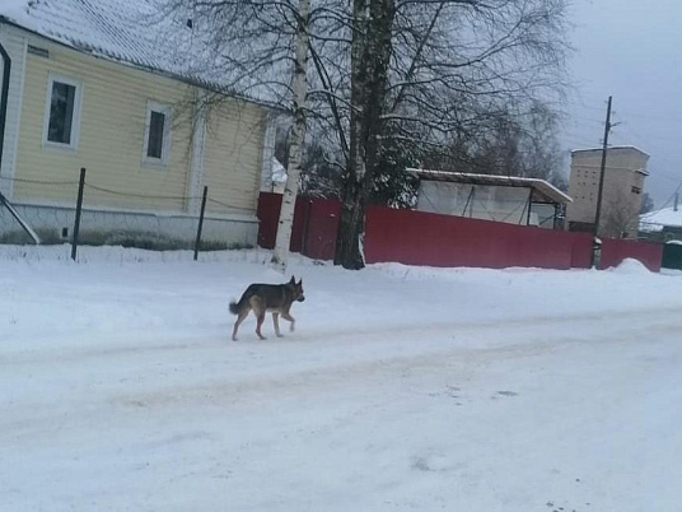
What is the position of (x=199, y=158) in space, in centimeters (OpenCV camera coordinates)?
(-386, -265, 2157)

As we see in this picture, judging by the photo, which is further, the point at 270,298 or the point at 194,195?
the point at 194,195

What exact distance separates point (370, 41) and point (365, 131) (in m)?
2.55

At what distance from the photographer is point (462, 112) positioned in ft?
58.0

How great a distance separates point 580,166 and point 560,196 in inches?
1191

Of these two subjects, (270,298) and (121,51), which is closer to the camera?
(270,298)

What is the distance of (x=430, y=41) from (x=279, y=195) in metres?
7.98

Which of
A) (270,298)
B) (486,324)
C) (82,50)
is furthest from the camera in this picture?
(82,50)

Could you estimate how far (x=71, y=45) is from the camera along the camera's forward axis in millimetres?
16674

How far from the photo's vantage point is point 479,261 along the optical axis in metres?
28.9

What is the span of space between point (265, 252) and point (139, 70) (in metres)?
6.04

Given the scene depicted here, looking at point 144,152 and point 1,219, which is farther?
point 144,152

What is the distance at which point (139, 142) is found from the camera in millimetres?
19714

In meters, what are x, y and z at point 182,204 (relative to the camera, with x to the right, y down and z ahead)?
(-4.27, -1.39, 21.37)

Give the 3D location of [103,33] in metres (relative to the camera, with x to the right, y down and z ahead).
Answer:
(-5.49, -5.14, 18.30)

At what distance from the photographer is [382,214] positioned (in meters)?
24.2

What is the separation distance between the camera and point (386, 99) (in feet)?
61.0

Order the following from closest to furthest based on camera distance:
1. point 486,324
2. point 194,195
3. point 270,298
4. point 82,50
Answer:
1. point 270,298
2. point 486,324
3. point 82,50
4. point 194,195

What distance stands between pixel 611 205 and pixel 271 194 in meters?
48.4

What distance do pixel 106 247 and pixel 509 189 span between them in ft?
85.1

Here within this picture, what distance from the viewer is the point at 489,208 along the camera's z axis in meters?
39.9

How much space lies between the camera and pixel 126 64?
18153mm

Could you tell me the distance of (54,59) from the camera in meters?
16.9
